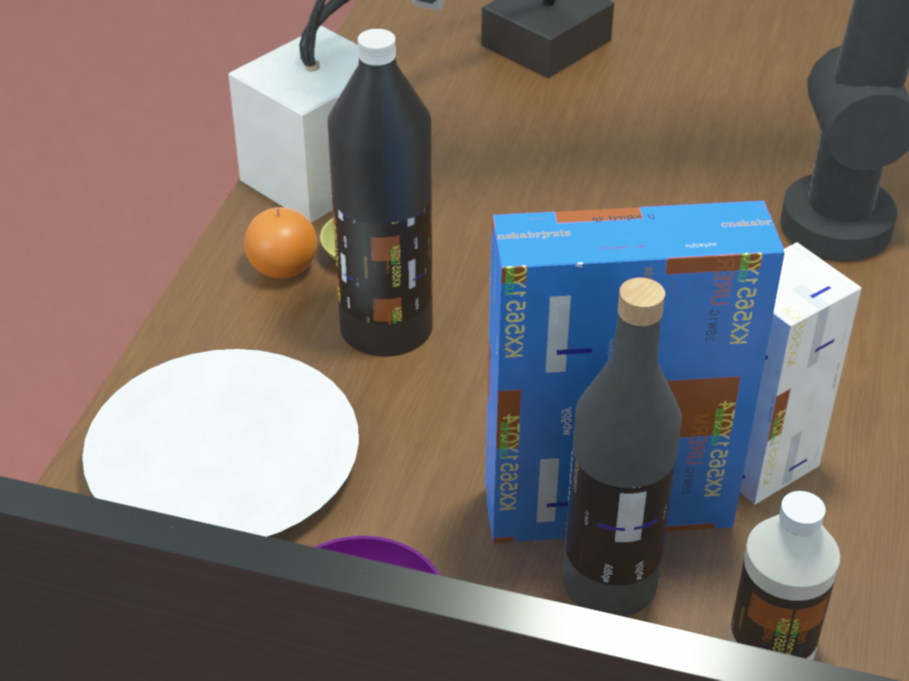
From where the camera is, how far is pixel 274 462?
1.314 m

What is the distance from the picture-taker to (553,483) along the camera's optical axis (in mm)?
1210

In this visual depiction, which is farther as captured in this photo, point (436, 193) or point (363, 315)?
point (436, 193)

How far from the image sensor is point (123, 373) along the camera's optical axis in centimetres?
140.2

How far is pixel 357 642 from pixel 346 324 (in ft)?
2.496

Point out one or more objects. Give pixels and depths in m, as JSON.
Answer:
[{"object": "bottle", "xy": [382, 204], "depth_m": 1.303}]

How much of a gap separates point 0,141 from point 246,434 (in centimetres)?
160.2

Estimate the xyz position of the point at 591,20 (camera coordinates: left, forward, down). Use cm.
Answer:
(-16.0, 178.3, -37.2)

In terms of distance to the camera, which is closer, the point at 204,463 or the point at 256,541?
the point at 256,541

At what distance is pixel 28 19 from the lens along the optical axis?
10.043ft

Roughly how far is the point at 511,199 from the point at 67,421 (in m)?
0.914

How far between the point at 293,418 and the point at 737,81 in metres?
0.731

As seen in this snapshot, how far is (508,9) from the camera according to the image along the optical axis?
5.859ft

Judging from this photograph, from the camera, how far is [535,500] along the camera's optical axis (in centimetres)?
122.2

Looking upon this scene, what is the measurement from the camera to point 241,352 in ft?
4.569

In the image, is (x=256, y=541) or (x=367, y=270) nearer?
(x=256, y=541)

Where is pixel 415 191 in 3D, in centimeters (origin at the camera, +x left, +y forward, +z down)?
(3.3, 130.9, -12.8)

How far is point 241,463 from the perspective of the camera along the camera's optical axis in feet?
4.309
